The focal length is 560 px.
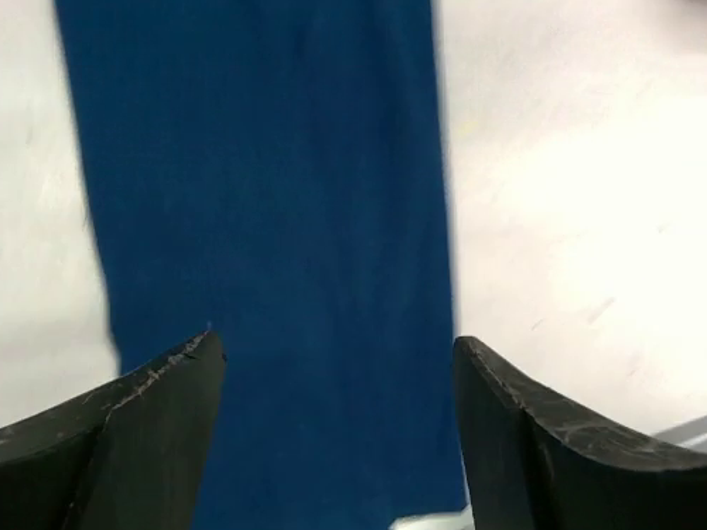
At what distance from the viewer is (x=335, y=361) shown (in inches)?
12.03

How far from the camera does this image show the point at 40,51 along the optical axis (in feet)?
0.83

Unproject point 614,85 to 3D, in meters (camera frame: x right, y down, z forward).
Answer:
(0.175, -0.120, 0.374)

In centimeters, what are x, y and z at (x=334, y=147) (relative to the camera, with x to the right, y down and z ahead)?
(-1.0, -6.3, 30.1)

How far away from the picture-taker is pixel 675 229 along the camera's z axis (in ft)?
1.30

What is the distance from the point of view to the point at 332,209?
30.2 cm

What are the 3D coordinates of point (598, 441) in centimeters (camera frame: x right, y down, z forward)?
(3.4, 2.5, 7.6)

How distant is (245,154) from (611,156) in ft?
0.81

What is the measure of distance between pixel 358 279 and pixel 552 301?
138 millimetres

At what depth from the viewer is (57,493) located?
0.228 ft

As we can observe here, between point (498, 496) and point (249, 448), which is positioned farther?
point (249, 448)

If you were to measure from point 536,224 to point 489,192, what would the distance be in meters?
0.04

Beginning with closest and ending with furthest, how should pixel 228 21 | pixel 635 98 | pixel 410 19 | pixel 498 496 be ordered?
1. pixel 498 496
2. pixel 228 21
3. pixel 410 19
4. pixel 635 98

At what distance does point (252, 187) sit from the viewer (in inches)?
11.26

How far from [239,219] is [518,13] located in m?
0.21

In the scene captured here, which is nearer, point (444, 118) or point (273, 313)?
point (273, 313)

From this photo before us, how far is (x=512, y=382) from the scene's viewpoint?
10.5 cm

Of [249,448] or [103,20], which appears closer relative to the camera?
[103,20]

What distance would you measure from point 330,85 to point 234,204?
8.2 centimetres

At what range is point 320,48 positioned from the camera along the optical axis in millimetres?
296

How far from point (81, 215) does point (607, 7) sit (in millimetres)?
348

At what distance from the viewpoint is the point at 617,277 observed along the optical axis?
1.245 feet

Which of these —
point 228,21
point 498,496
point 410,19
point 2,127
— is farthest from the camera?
point 410,19
